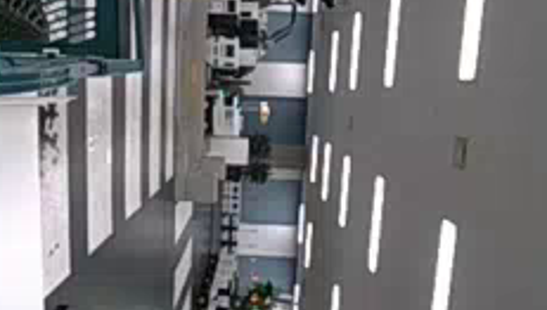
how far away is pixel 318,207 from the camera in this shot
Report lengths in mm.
Roughly 9460 millimetres.
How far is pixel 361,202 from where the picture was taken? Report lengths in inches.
I'd say 295 inches.
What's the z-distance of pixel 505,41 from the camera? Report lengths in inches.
Close to 144 inches.
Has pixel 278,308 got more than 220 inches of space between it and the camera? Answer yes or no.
Yes
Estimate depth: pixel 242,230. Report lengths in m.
About 10.17 metres from the camera.
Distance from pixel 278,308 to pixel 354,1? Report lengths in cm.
My estimate is 576 centimetres.
